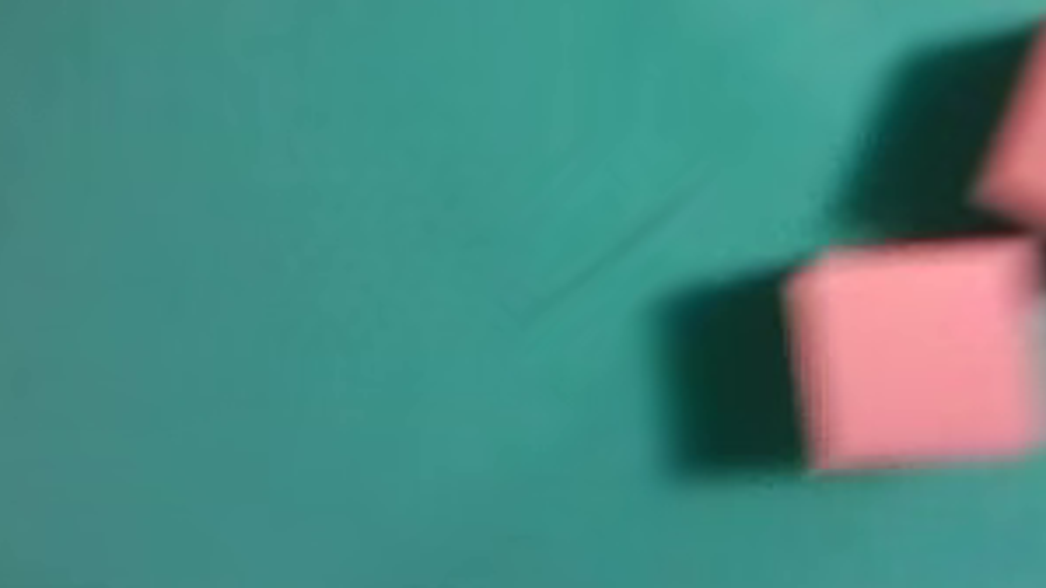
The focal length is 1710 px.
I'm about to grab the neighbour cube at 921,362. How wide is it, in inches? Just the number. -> 1.3
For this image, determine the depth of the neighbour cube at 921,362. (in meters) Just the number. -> 0.234
